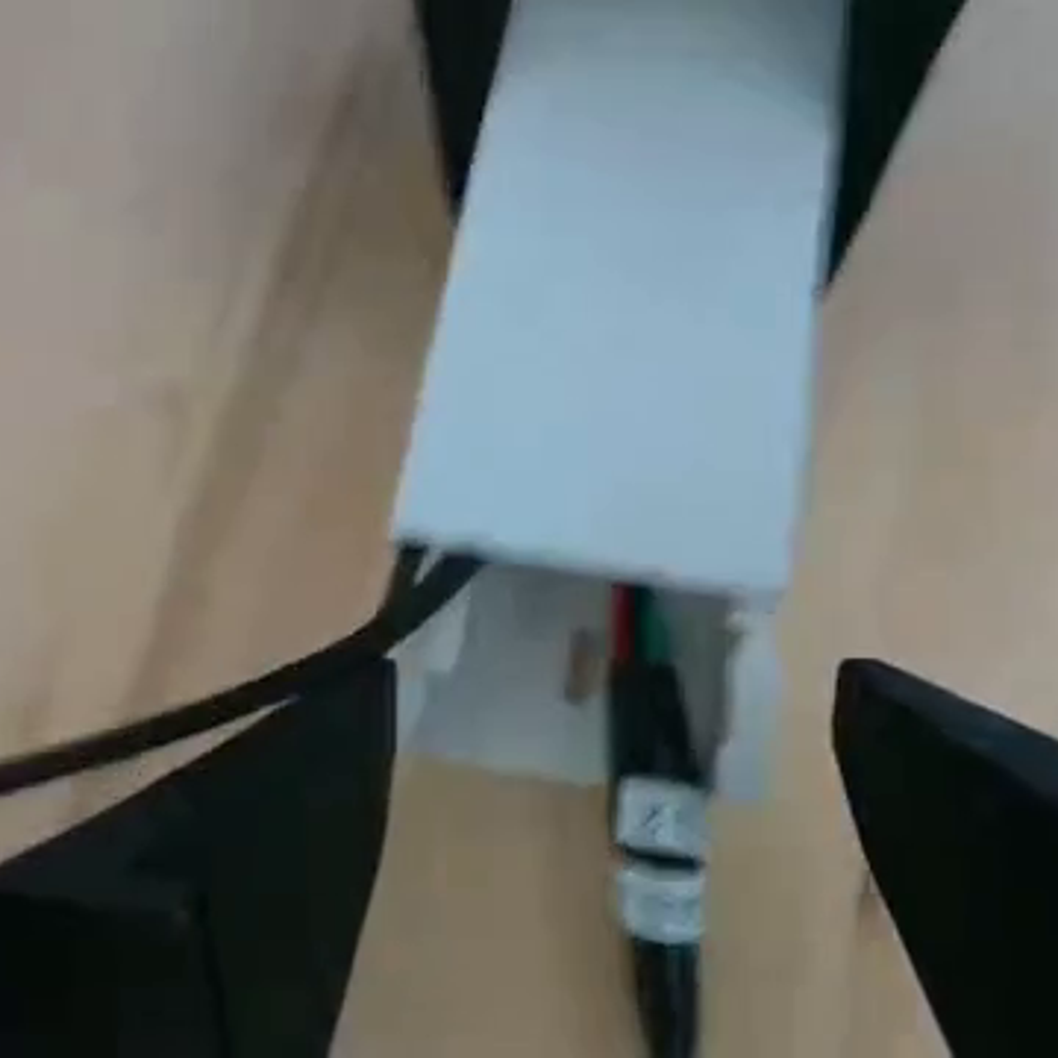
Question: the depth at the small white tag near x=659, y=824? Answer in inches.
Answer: approximately 6.1 inches

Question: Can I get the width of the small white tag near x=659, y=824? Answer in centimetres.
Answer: approximately 1.4 centimetres

